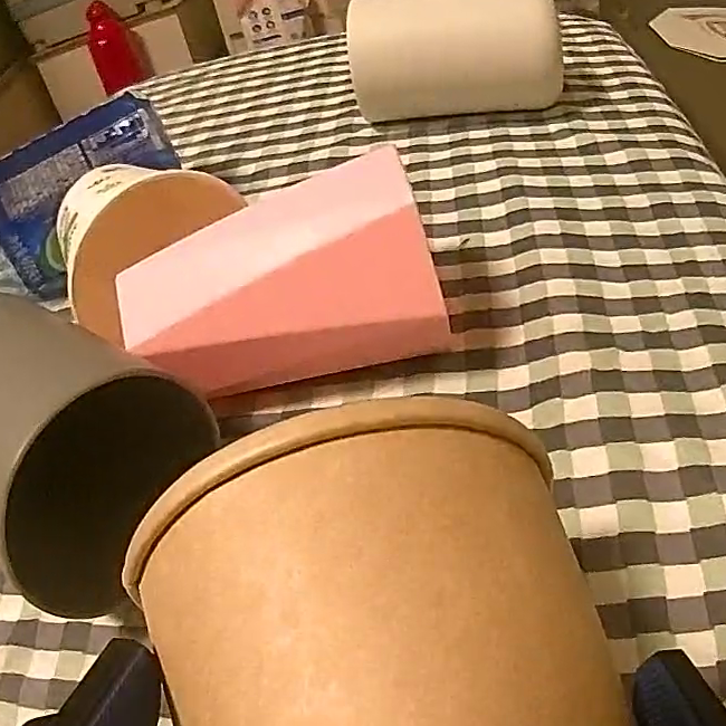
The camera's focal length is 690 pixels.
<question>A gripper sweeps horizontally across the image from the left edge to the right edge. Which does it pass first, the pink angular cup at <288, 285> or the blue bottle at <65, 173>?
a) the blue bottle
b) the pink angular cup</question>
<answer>a</answer>
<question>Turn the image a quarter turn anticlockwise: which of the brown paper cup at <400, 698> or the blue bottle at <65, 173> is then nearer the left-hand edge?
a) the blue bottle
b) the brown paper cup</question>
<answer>a</answer>
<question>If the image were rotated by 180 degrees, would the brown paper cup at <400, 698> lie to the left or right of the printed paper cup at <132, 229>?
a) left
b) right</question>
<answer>a</answer>
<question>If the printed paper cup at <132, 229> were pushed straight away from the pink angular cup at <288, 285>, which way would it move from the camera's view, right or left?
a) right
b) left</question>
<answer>b</answer>
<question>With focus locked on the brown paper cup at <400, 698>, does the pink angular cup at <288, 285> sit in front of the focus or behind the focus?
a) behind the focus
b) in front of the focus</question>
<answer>a</answer>
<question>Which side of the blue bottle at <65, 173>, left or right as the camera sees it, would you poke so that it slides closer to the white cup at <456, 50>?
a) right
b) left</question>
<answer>b</answer>
